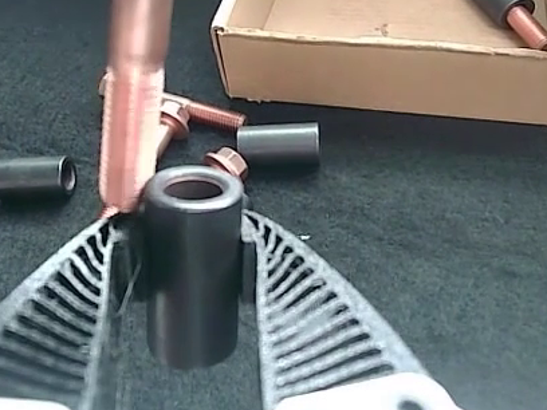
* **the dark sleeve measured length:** 42mm
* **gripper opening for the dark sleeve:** 19mm
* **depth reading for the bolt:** 111mm
